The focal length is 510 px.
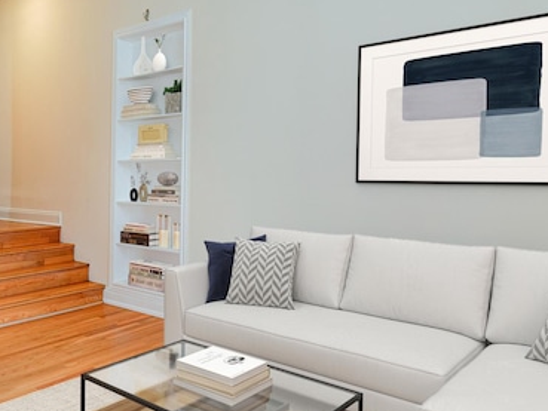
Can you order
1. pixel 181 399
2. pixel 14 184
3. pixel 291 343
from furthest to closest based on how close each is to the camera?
1. pixel 14 184
2. pixel 291 343
3. pixel 181 399

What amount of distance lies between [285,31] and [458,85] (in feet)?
4.07

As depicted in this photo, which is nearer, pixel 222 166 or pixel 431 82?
pixel 431 82

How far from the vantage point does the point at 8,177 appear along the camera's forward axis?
578 cm

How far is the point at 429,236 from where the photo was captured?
2.96 metres

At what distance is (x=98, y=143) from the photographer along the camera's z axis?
184 inches

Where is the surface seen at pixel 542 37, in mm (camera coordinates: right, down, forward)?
(1330, -836, 2542)

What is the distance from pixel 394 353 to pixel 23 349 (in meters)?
2.49

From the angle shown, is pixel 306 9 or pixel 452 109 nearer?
pixel 452 109

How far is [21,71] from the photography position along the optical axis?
5.49m

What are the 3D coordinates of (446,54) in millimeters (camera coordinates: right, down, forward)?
(948, -839, 2818)

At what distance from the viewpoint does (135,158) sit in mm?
4387

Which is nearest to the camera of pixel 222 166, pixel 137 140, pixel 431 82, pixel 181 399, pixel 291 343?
pixel 181 399

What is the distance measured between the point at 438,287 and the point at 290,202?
48.4 inches

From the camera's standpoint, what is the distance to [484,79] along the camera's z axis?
8.93 feet

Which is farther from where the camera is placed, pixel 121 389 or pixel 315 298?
pixel 315 298

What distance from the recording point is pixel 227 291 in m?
3.07

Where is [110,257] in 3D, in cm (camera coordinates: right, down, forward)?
(-147, 46, 462)

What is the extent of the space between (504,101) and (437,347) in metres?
1.32

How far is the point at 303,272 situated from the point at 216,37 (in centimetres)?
193

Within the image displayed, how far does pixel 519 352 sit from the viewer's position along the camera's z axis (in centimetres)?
224

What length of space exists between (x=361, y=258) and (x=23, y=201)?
13.7 ft

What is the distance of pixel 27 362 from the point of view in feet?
10.4
